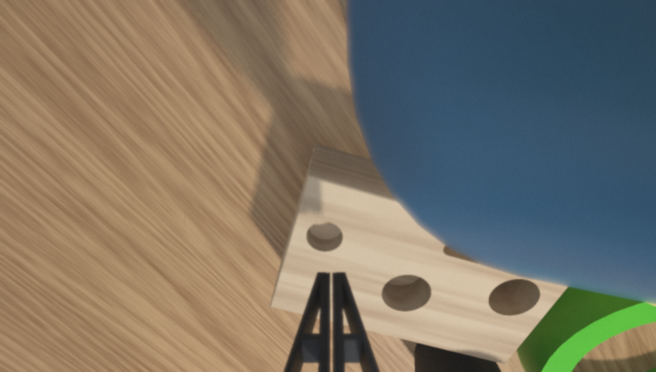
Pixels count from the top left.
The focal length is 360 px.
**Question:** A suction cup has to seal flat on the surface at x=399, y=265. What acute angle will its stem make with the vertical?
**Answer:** 0°

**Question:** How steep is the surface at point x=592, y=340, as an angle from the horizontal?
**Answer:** 0°

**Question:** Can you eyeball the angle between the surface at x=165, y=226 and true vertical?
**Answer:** 90°

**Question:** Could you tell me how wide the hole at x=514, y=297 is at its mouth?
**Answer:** 0.019 m

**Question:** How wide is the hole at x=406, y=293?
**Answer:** 0.019 m

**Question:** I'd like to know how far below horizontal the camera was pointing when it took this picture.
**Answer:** 62°

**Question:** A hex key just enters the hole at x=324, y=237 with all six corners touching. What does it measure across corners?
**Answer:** 0.013 m

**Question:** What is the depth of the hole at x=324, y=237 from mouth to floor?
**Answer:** 0.008 m

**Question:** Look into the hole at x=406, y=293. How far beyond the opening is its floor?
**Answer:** 0.015 m

